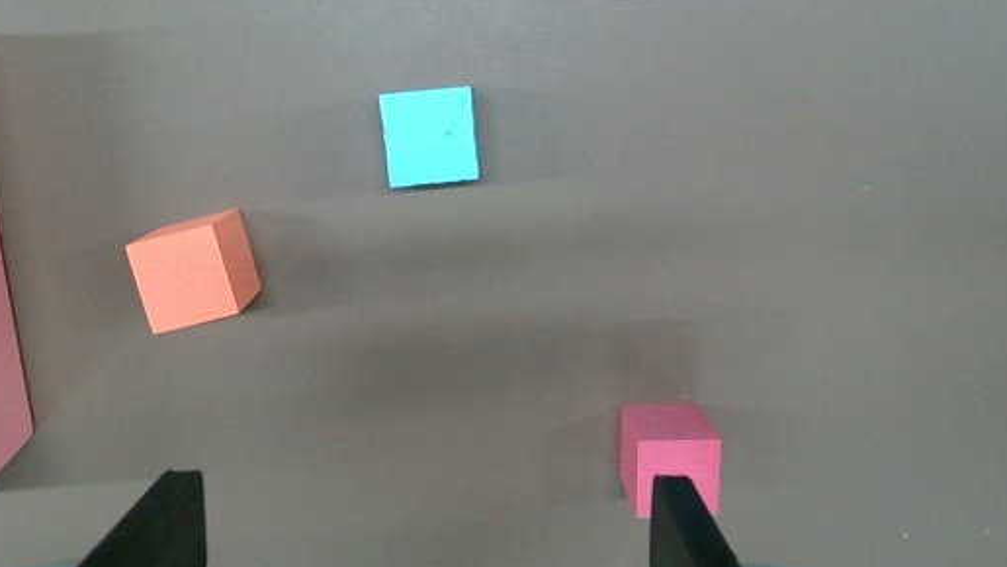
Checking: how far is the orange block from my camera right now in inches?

19.4 inches

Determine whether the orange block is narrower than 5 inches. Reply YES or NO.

YES

